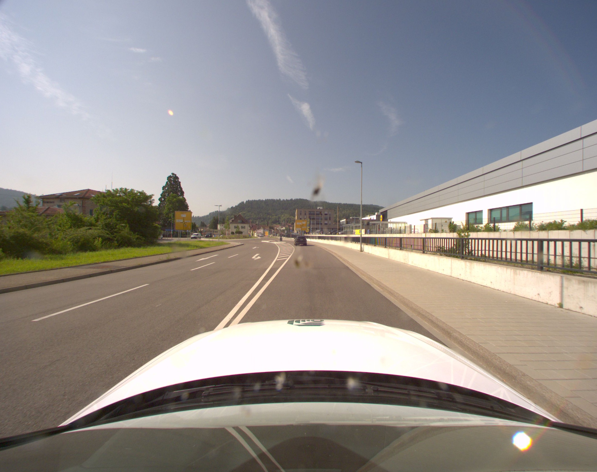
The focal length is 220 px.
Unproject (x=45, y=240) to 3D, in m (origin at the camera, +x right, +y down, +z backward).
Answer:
(-14.12, 0.31, -12.25)

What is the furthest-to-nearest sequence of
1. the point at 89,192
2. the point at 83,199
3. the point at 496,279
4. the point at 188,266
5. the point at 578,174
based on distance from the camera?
the point at 89,192 → the point at 83,199 → the point at 578,174 → the point at 188,266 → the point at 496,279

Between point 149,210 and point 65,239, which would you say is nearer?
point 65,239

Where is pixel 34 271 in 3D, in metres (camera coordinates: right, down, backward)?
(-10.73, 1.45, -8.94)

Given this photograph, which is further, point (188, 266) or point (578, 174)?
point (578, 174)

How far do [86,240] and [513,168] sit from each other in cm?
3549

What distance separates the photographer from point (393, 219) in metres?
50.7

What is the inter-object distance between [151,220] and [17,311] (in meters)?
26.5

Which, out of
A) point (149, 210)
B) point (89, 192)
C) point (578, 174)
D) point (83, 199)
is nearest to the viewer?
point (578, 174)

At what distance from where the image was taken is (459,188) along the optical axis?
88.7 ft

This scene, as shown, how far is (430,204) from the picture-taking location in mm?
33912

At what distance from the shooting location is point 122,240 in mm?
21312

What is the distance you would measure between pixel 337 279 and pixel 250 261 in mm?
7616

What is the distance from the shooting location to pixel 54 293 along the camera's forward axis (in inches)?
248

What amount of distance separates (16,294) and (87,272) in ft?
10.2

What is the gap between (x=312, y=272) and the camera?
9.41m

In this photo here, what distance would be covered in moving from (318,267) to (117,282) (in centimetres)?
798

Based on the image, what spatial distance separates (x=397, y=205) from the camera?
4766cm

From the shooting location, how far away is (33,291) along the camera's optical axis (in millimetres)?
6696

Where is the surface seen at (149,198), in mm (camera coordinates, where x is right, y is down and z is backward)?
(-18598, -4323, -27107)

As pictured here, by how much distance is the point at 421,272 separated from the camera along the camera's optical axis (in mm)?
8526

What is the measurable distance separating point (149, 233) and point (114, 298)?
2641 centimetres

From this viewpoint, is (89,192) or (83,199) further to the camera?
(89,192)
